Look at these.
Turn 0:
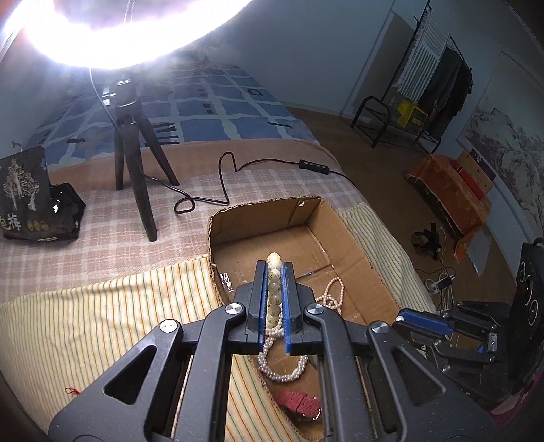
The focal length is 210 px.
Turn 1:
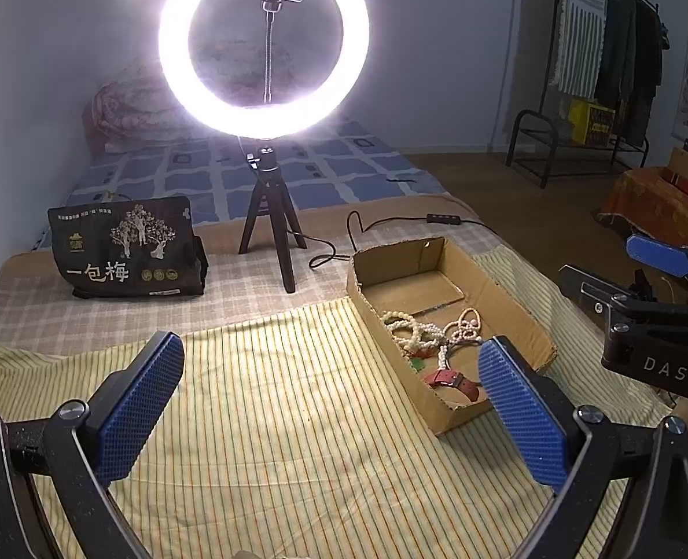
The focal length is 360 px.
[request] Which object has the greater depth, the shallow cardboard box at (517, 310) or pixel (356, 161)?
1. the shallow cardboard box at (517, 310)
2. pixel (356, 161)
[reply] 2
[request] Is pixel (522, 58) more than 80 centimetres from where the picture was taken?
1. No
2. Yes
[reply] 2
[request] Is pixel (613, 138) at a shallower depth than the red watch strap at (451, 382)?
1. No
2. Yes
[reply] 1
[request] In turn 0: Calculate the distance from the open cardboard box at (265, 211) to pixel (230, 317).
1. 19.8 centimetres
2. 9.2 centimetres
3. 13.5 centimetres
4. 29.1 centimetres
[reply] 1
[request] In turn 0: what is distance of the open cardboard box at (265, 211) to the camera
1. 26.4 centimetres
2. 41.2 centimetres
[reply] 1
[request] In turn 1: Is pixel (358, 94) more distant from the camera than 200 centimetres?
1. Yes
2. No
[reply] 2
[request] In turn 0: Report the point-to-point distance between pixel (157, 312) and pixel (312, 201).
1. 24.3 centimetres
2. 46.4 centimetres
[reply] 1
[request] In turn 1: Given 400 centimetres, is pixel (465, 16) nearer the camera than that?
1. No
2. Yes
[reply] 2
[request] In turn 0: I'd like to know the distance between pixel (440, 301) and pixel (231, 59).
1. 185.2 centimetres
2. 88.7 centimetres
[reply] 1
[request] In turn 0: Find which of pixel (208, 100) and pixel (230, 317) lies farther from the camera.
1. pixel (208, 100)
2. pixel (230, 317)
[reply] 1
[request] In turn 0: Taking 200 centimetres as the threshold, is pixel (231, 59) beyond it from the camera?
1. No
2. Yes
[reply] 1
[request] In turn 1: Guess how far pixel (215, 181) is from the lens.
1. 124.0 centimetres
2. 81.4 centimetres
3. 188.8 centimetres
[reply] 2
